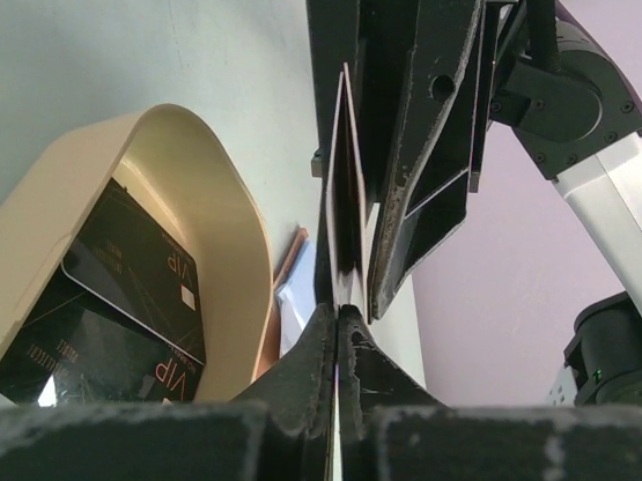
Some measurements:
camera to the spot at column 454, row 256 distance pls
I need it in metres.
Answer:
0.904 m from the camera.
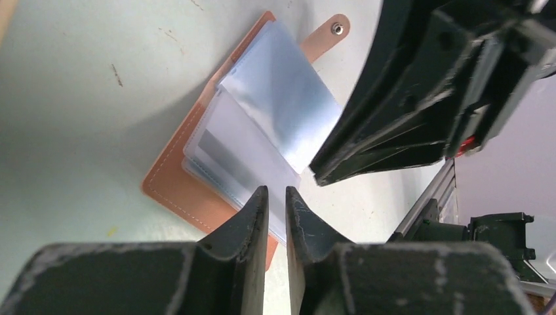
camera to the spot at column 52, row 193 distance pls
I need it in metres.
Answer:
0.116 m from the camera.
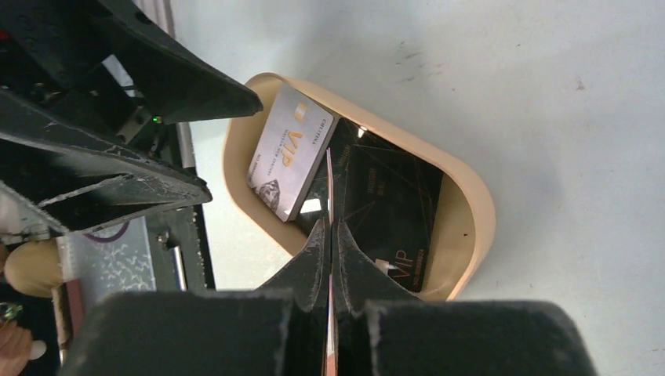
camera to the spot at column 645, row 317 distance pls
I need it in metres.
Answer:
0.148 m from the camera.
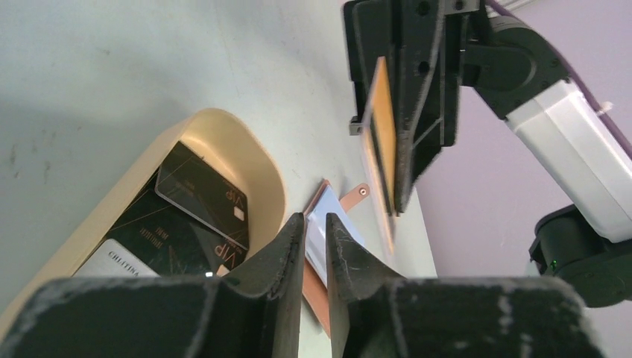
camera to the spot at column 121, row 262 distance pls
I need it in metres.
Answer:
0.154 m from the camera.
